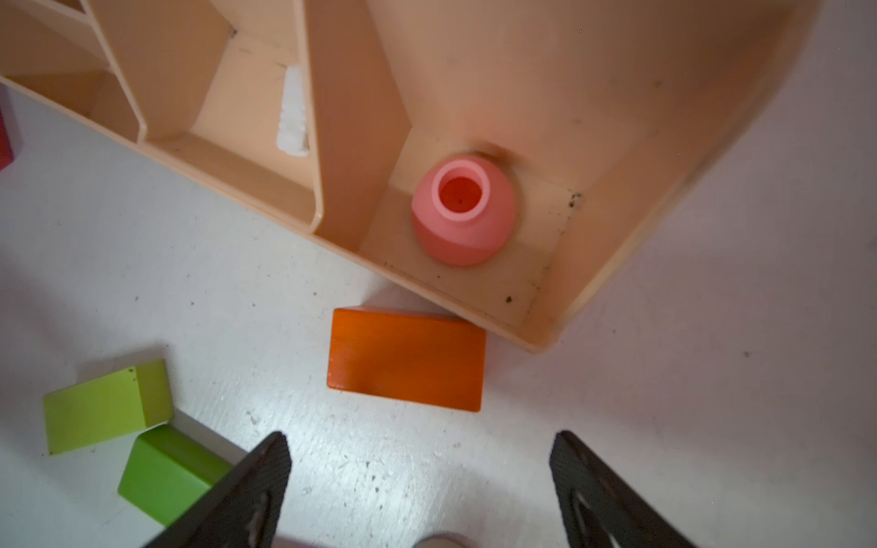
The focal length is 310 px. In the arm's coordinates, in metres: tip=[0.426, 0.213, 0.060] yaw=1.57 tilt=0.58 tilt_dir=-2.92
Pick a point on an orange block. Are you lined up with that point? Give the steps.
Orange block: pixel (407, 357)
Where the gripper would land: (442, 401)
Error right in the image ≈ -0.010 m
Error up in the image ≈ 0.022 m
Image right, in the arm's axes = (cos(yaw), sin(yaw)) = (cos(1.57), sin(1.57)) = (0.001, 1.000)
Image up, in the arm's axes = (-sin(yaw), cos(yaw)) = (-1.000, 0.001)
Move = error right · image right + error up · image up = -0.010 · (0.001, 1.000) + 0.022 · (-1.000, 0.001) = (-0.022, -0.010) m
Goal = tip + move = (0.426, 0.213) + (-0.022, -0.010) = (0.404, 0.203) m
Distance to move = √((-0.022)² + (-0.010)²) = 0.024 m
Lined up (within 0.02 m)? 0.024 ≥ 0.02, so no
